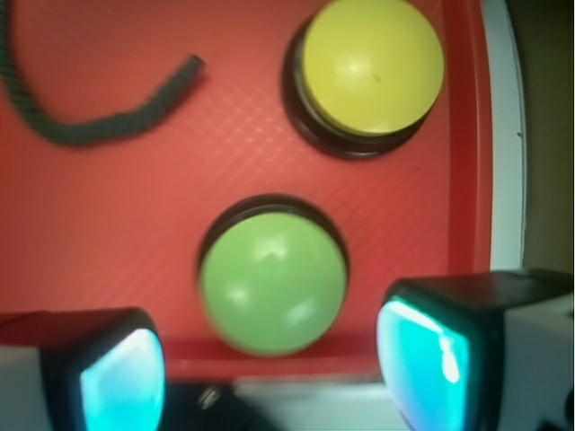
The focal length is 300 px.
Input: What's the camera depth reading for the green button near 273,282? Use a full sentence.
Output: The green button near 273,282 has a depth from the camera of 14.2 centimetres.
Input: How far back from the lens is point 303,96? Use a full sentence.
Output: From where the picture was taken, point 303,96 is about 15.0 centimetres away.
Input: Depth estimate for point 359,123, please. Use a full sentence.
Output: The distance from the camera to point 359,123 is 14.1 centimetres.
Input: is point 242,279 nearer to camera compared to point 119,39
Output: Yep
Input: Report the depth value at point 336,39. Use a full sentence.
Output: Point 336,39 has a depth from the camera of 13.5 centimetres.
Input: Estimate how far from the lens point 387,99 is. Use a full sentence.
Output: Point 387,99 is at a depth of 13.8 centimetres.
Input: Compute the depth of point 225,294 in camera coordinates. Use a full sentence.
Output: The distance between the lens and point 225,294 is 14.4 centimetres.
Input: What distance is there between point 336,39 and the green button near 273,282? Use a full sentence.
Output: The actual distance between point 336,39 and the green button near 273,282 is close to 11.9 centimetres.
